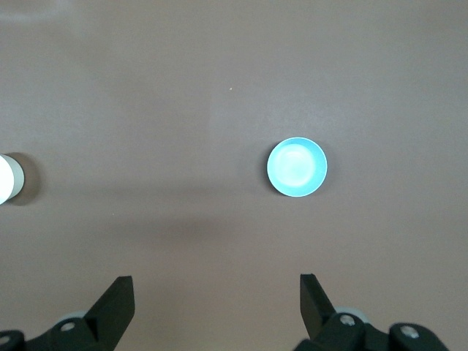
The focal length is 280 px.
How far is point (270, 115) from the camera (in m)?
0.603
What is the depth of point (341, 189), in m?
0.614
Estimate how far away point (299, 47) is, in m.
0.586
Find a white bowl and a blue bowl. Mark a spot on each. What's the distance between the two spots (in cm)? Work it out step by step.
White bowl: at (6, 179), depth ≈ 56.5 cm
Blue bowl: at (297, 168), depth ≈ 60.9 cm
Offset in the image plane ≈ 59.6 cm
Depth offset = 60.9 − 56.5 = 4.4 cm
Straight-line distance = √(offset in the image plane² + depth offset²) = √(59.6² + 4.4²) = 59.8 cm
